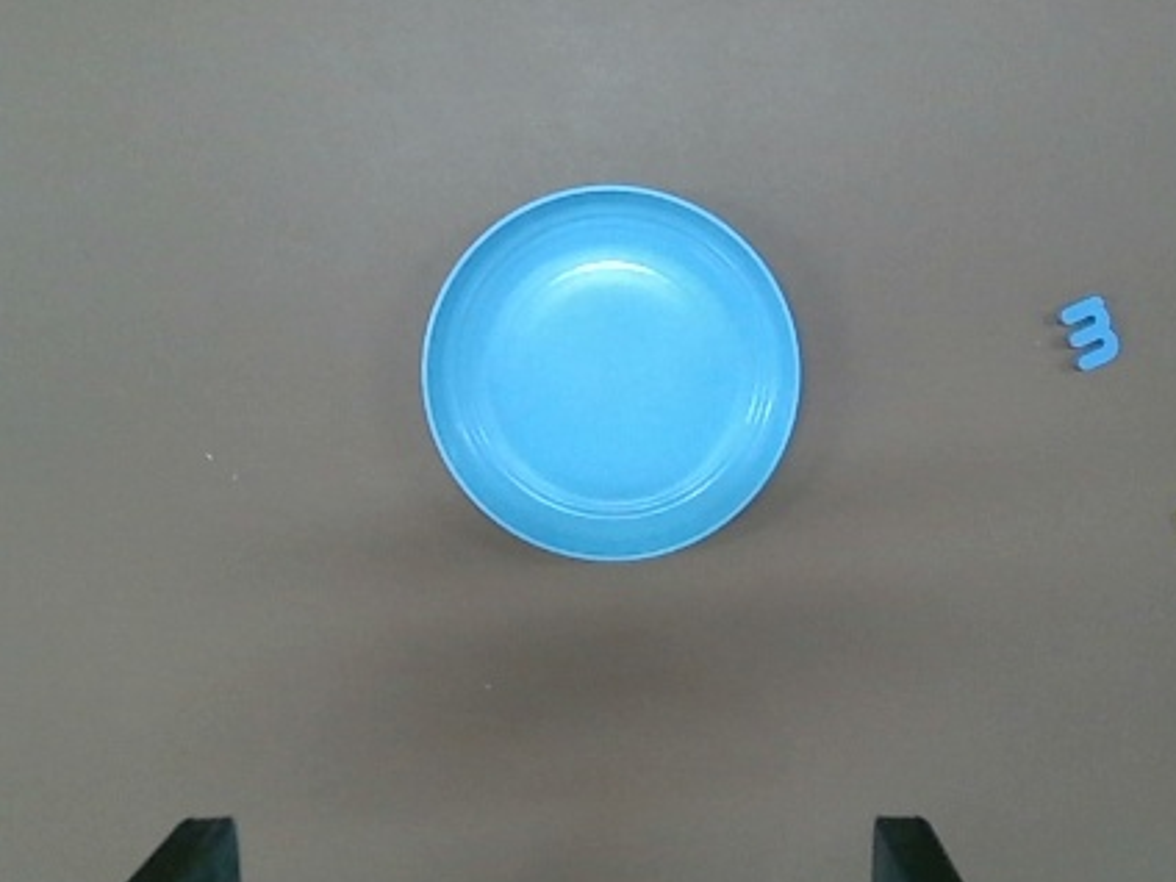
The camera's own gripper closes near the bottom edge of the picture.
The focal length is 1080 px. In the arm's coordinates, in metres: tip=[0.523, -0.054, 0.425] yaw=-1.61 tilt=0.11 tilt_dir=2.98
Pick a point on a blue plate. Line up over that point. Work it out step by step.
Blue plate: at (608, 356)
Spot straight below the gripper: (618, 395)
Offset right in the image ≈ -0.005 m
Offset up in the image ≈ 0.022 m
Image right, in the arm's axes = (cos(yaw), sin(yaw)) = (cos(-1.61), sin(-1.61)) = (-0.039, -0.999)
Image up, in the arm's axes = (-sin(yaw), cos(yaw)) = (0.999, -0.039)
Move = offset right × image right + offset up × image up = -0.005 × (-0.039, -0.999) + 0.022 × (0.999, -0.039) = (0.022, 0.004) m
Goal = tip + move = (0.523, -0.054) + (0.022, 0.004) = (0.545, -0.050) m
Distance to move = √(0.022² + 0.004²) = 0.022 m
Lined up to begin with (within 0.02 m)? 0.022 ≥ 0.02, so no
